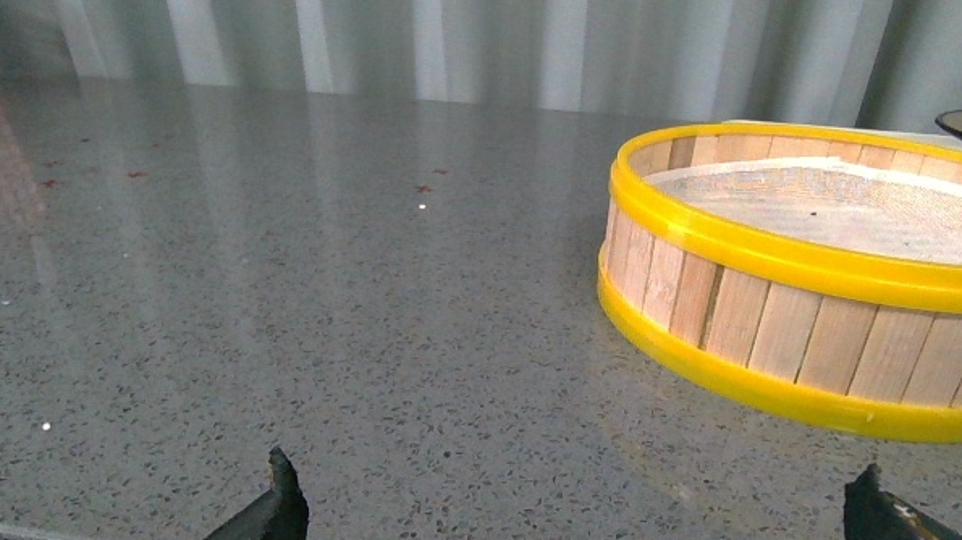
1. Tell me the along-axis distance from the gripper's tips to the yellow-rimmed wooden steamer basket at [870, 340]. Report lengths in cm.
11.7 centimeters
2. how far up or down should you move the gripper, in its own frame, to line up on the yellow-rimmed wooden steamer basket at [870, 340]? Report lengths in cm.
Down: 3.2 centimeters
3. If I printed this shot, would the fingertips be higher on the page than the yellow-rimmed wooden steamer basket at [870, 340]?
No
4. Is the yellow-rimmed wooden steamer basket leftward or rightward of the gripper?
Right
